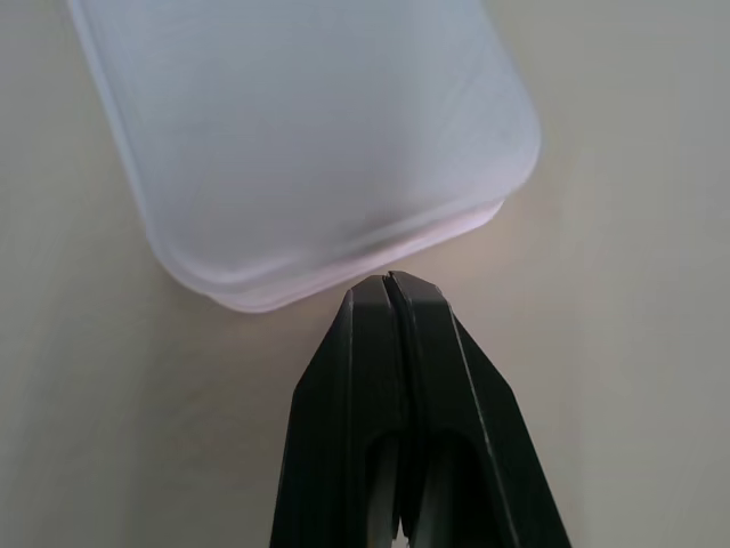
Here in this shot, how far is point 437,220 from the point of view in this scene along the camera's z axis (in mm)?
92

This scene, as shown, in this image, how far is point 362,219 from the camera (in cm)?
9.0

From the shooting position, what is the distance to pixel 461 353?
0.212ft

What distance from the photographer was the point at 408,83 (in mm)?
101

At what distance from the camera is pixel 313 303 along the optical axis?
10.6cm

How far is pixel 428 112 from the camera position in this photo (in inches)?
3.87

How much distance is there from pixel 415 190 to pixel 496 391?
47mm

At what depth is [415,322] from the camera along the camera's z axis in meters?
0.07

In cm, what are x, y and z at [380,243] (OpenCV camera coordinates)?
(0.4, -0.6, 9.1)

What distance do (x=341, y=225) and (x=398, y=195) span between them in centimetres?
1.4

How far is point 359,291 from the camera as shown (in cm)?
7.9

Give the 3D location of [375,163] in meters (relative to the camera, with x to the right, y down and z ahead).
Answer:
(0.003, -0.023, 0.094)

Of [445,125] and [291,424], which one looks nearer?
[291,424]

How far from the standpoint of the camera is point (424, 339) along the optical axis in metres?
0.07

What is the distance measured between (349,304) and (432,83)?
0.06m

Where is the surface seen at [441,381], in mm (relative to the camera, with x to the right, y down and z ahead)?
(11, 14, 60)

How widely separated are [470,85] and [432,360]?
2.70 inches

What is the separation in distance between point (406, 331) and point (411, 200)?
3.5cm
